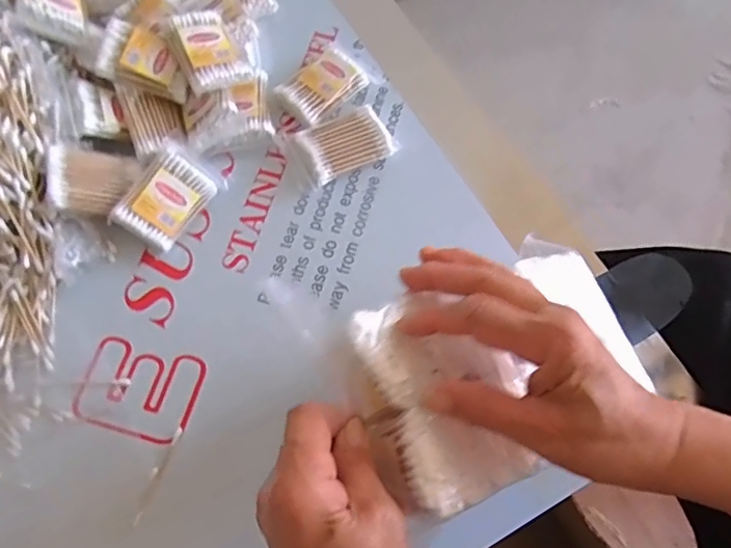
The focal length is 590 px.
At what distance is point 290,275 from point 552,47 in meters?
0.998

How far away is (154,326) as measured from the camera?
0.484 meters

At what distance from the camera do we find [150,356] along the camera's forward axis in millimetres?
475

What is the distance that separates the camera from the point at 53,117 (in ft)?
1.604

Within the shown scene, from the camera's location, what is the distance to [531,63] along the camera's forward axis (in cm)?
121.4

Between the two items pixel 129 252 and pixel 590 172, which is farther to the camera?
pixel 590 172

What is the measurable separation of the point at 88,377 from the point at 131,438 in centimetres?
6.2

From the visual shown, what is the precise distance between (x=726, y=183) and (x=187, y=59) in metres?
0.958

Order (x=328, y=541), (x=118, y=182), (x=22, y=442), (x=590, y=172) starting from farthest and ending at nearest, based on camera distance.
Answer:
(x=590, y=172) > (x=118, y=182) > (x=22, y=442) > (x=328, y=541)

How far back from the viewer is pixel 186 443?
448mm

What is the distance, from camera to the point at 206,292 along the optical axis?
49.6 centimetres

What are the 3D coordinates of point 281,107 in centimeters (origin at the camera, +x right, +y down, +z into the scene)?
(-7.9, -15.7, 55.9)

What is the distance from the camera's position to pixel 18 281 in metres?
0.481

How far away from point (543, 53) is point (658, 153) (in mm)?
335

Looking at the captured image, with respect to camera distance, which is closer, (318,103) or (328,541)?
(328,541)

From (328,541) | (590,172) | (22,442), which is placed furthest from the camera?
(590,172)

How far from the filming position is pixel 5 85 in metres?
0.474

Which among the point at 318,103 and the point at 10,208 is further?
the point at 318,103

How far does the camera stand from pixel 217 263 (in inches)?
19.86

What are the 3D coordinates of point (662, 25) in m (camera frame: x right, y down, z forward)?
(0.629, -0.526, 1.251)

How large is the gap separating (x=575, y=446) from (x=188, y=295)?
0.338 meters

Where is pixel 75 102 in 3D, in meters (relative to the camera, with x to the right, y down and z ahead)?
(-0.243, -0.144, 0.496)

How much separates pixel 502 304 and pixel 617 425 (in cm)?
7.3
